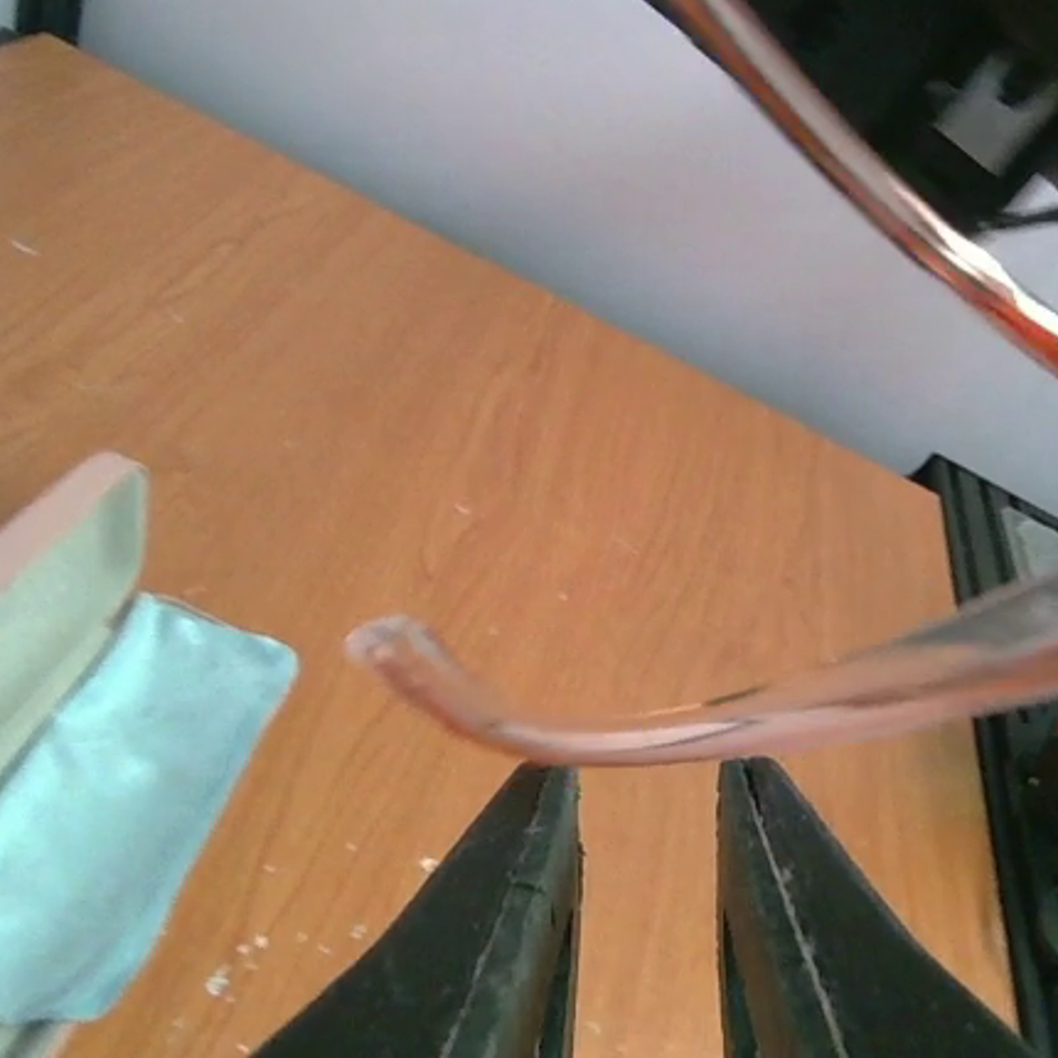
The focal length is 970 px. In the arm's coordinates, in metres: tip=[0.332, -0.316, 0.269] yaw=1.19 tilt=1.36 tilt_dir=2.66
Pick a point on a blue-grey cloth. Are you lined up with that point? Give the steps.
Blue-grey cloth: at (38, 921)
Where the gripper would land if lowered vertically: below the image
Error right in the image ~ -0.084 m
Error up in the image ~ 0.085 m
Image right, in the arm's axes = (cos(yaw), sin(yaw)) = (cos(1.19), sin(1.19)) = (0.372, 0.928)
Image up, in the arm's axes = (-sin(yaw), cos(yaw)) = (-0.928, 0.372)
Move = error right * image right + error up * image up = -0.084 * (0.372, 0.928) + 0.085 * (-0.928, 0.372) = (-0.110, -0.046) m
New position = tip + move = (0.332, -0.316) + (-0.110, -0.046) = (0.222, -0.362) m
Length of the move = sqrt((-0.110)**2 + (-0.046)**2) = 0.119 m
Lined up (within 0.02 m)? 0.119 >= 0.02, so no
